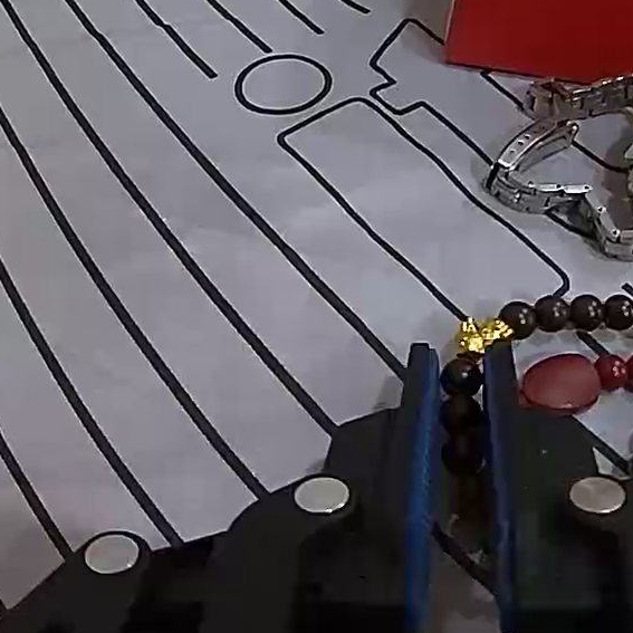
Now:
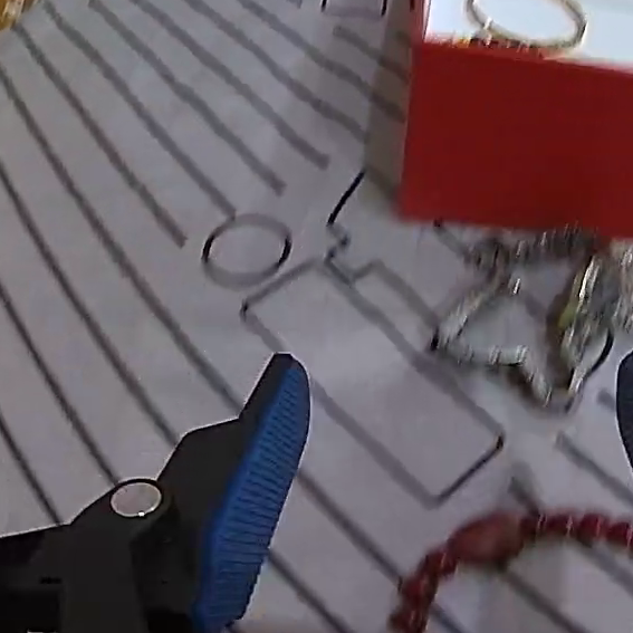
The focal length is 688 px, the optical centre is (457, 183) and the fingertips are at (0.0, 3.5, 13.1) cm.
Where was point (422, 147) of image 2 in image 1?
out of view
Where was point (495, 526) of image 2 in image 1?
[565, 371]
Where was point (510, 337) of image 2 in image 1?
[570, 177]
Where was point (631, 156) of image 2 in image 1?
out of view
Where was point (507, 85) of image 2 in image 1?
out of view
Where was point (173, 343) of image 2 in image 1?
[201, 172]
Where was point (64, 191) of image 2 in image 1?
[84, 32]
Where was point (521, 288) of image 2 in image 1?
[578, 133]
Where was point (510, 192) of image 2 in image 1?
[562, 40]
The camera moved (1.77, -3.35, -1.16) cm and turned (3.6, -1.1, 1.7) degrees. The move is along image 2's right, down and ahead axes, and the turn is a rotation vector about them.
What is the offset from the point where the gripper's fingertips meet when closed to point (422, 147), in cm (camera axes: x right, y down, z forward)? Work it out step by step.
In image 1: out of view, so can't triangulate
Estimated depth ≈ 19.2 cm
Right of the camera = (x - centre x) · depth / focal length = (422 - 457) · 19.2 / 688 = -1.0 cm
Down from the camera = (y - centre y) · depth / focal length = (147 - 183) · 19.2 / 688 = -1.0 cm
Offset = (right, down, depth) - fingertips = (-1.0, -1.0, 19.2) - (0.0, 3.5, 13.1) = (-1.0, -4.5, 6.1) cm
Is that point where the fingertips would close? no
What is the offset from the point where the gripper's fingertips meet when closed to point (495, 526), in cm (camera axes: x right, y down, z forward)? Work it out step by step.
In image 1: (565, 371)
Lens distortion: too large to triangulate
Estimated depth ≈ 14.5 cm
Right of the camera ≈ 0.9 cm
Down from the camera ≈ 8.0 cm
Offset = (right, down, depth) - fingertips = (0.9, 8.0, 14.5) - (0.0, 3.5, 13.1) = (0.9, 4.5, 1.4) cm
Is that point where the fingertips would close? no
